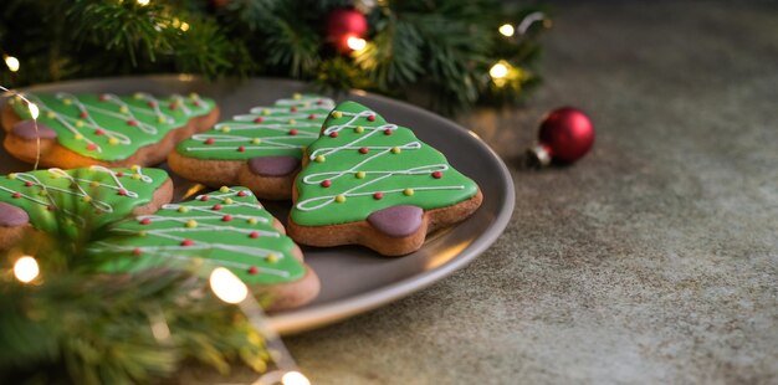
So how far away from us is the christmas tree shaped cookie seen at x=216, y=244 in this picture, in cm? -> Estimated at 51.0 centimeters.
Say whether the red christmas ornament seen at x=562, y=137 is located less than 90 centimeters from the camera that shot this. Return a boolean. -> True
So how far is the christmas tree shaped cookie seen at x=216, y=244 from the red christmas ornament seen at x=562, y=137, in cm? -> I'd say 20.3 centimeters.
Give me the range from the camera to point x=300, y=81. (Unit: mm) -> Point x=300, y=81 sits about 664 millimeters away.
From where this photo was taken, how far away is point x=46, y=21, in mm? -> Roughly 645 millimeters from the viewpoint.
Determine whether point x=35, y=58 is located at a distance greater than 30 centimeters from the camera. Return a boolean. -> True
